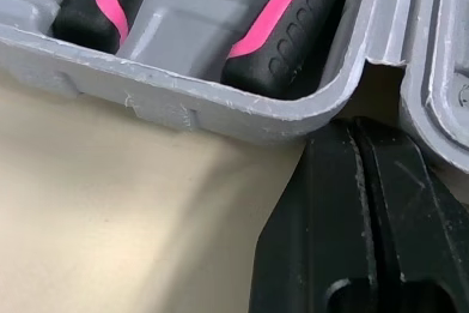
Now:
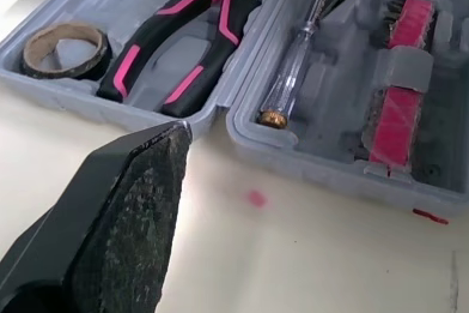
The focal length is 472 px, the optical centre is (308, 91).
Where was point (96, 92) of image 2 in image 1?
[50, 26]
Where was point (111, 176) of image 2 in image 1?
on the gripper
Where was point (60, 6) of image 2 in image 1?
out of view
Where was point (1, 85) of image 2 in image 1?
out of view
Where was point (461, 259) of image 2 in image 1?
out of view
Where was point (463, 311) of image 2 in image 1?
out of view
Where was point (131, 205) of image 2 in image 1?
on the gripper
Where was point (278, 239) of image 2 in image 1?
out of view
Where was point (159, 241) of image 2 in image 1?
on the gripper
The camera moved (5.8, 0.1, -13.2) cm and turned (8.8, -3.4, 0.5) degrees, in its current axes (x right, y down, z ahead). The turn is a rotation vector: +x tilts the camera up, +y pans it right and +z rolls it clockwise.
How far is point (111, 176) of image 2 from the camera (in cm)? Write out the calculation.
In image 1: it moves with the camera, so can't triangulate
Depth ≈ 6.8 cm
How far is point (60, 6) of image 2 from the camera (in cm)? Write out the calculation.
In image 1: out of view, so can't triangulate
Depth ≈ 25.6 cm
